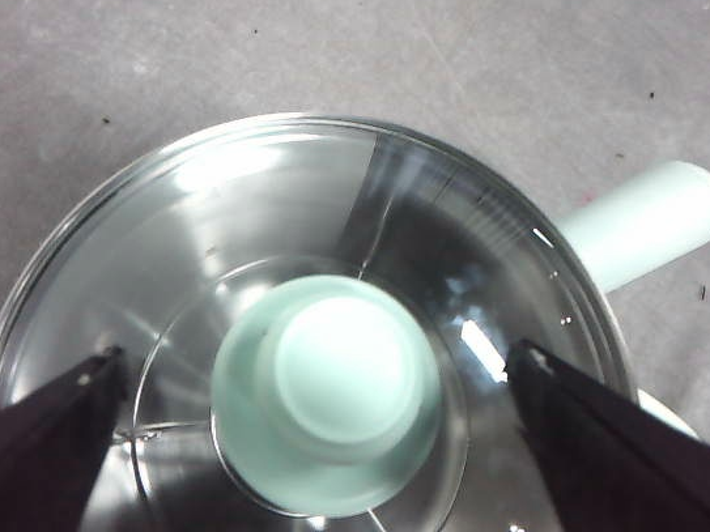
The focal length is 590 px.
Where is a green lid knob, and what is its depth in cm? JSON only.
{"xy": [324, 387], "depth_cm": 10.4}
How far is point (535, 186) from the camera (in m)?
0.337
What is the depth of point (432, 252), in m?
0.186
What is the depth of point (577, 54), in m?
0.375
